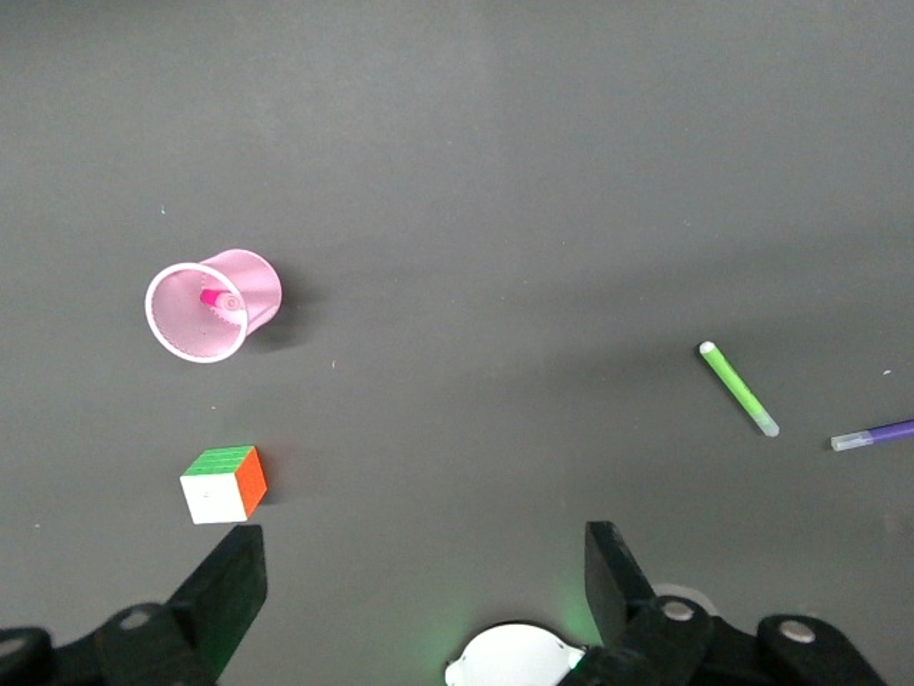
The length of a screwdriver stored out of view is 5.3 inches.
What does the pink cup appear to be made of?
The pink cup appears to be made of plastic.
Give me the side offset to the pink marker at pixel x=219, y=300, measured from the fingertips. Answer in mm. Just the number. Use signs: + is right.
-203
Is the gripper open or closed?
The gripper is open.
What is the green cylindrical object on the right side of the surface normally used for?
Drawing or colouring
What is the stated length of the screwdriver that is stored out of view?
The stated length of the screwdriver is 5.3 inches.
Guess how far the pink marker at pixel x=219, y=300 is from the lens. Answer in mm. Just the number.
484
